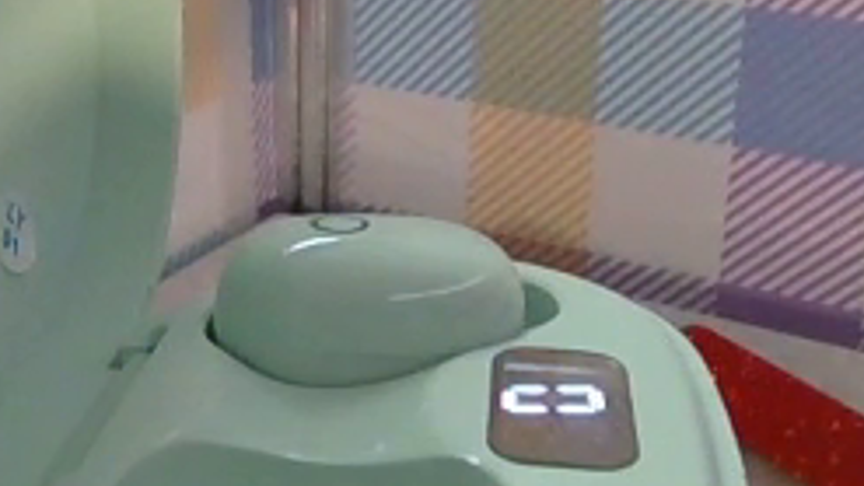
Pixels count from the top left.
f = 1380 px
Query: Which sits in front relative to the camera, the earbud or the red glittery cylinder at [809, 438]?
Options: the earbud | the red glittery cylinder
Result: the earbud
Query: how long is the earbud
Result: 0.8 inches
